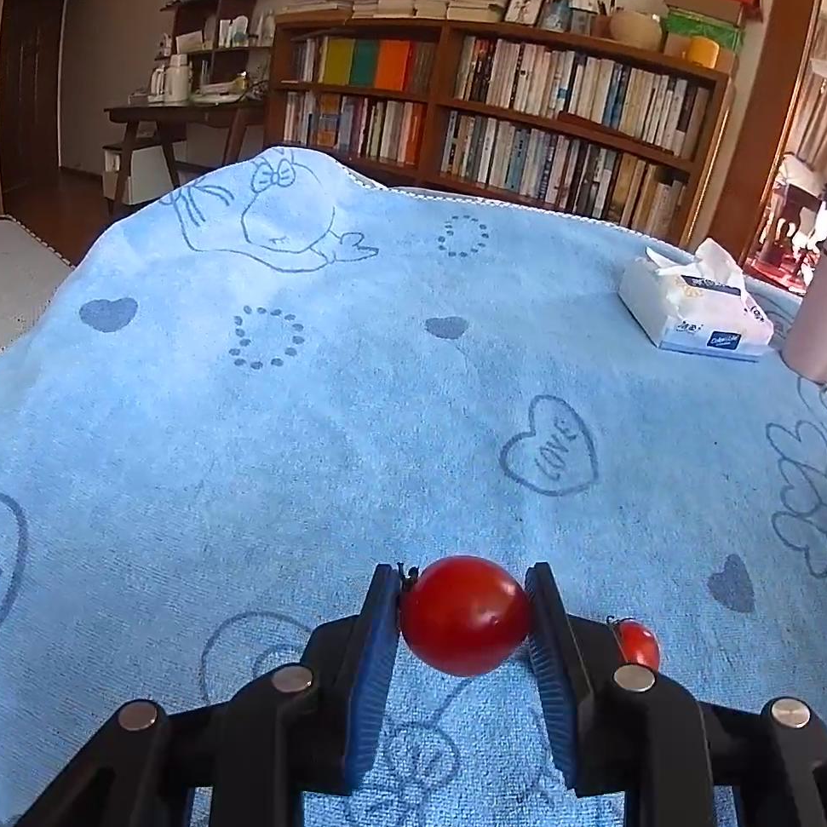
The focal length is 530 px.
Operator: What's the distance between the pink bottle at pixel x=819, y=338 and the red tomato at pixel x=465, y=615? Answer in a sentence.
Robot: Taking depth into account, the pink bottle at pixel x=819, y=338 and the red tomato at pixel x=465, y=615 are 49.0 cm apart.
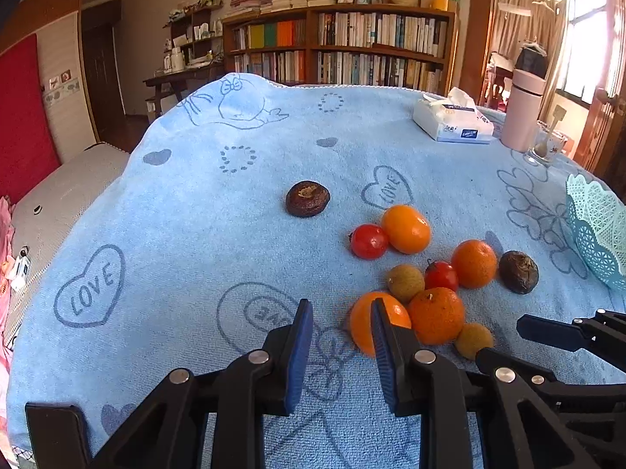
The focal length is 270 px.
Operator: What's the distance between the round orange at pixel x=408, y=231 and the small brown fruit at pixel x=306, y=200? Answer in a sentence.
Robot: Taking depth into account, the round orange at pixel x=408, y=231 and the small brown fruit at pixel x=306, y=200 are 9.5 cm apart.
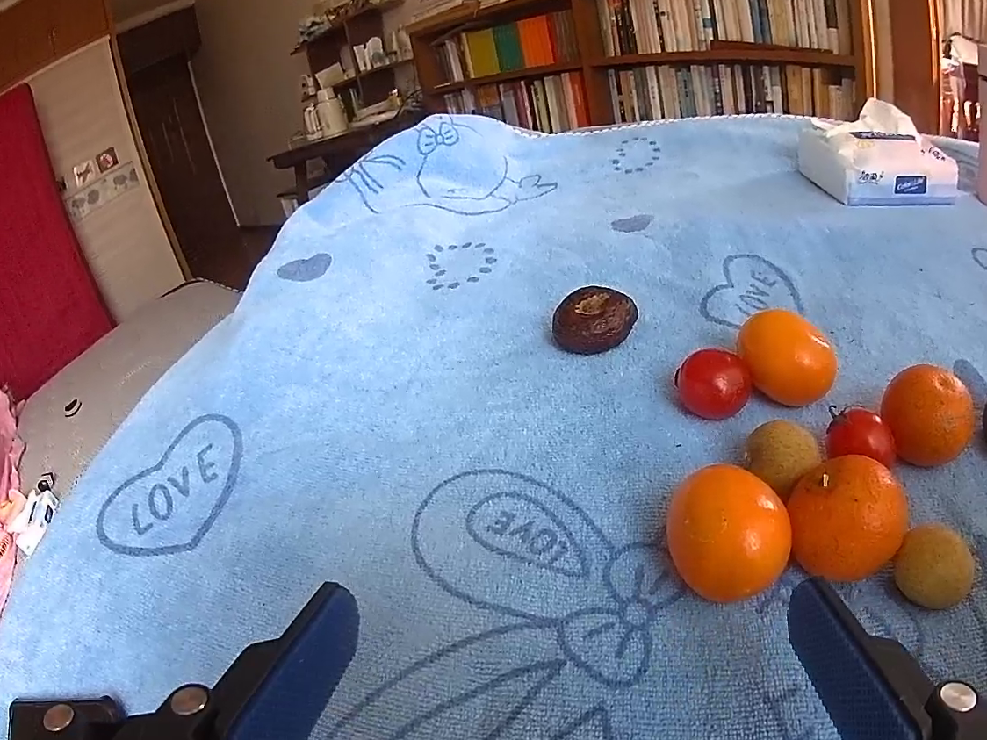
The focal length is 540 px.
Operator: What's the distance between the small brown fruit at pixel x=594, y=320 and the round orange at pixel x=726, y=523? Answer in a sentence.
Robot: Taking depth into account, the small brown fruit at pixel x=594, y=320 and the round orange at pixel x=726, y=523 are 13.7 cm apart.
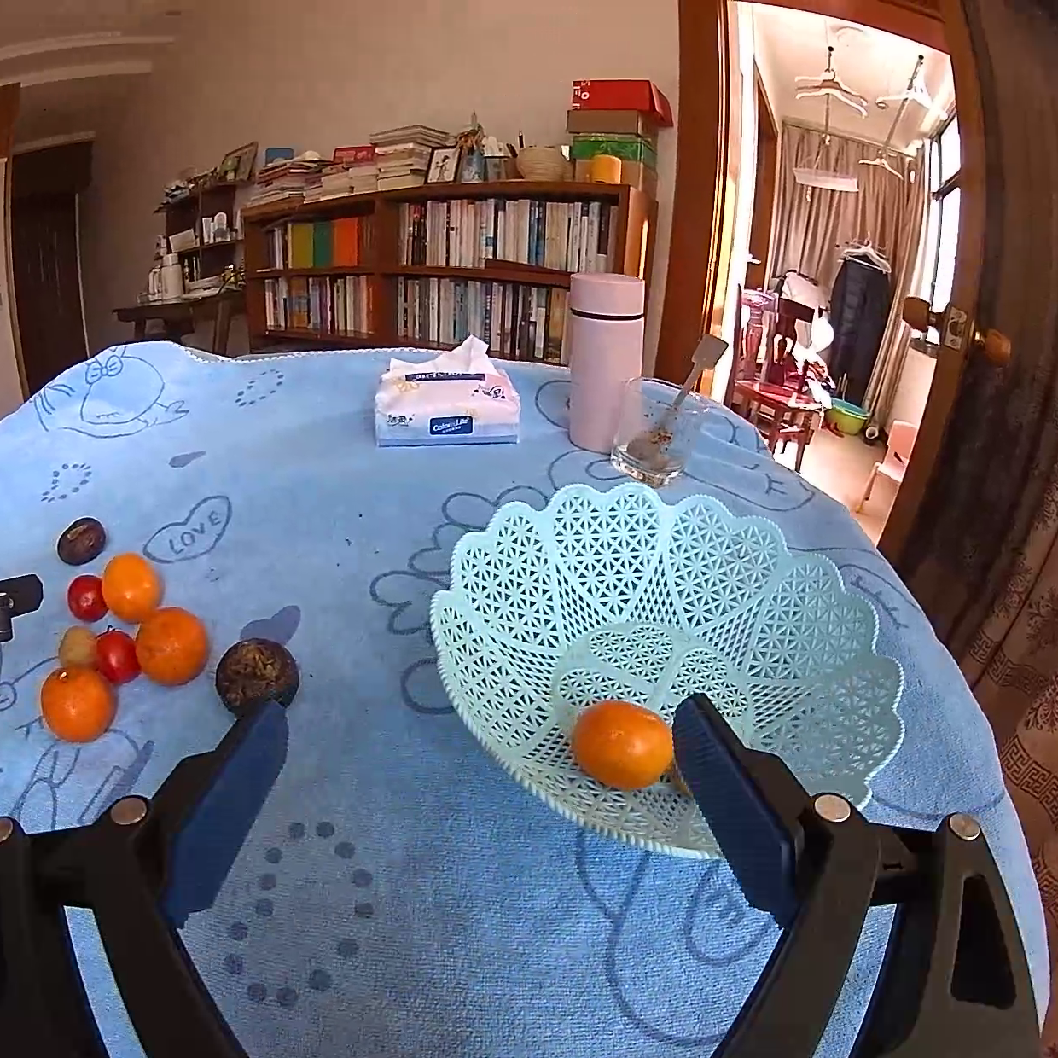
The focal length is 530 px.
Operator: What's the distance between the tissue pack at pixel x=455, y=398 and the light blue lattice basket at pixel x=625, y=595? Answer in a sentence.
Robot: Taking depth into account, the tissue pack at pixel x=455, y=398 and the light blue lattice basket at pixel x=625, y=595 are 24.2 cm apart.
